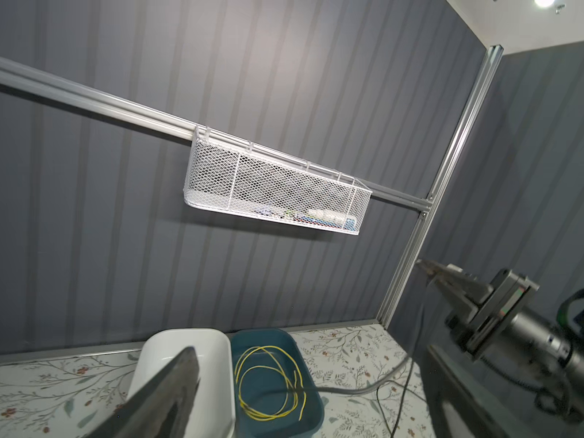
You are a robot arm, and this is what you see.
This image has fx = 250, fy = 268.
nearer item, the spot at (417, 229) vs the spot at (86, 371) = spot at (86, 371)
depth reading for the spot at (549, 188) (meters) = 0.573
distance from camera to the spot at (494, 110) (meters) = 0.707
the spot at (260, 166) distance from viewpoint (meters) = 0.438
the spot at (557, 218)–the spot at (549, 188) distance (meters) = 0.073
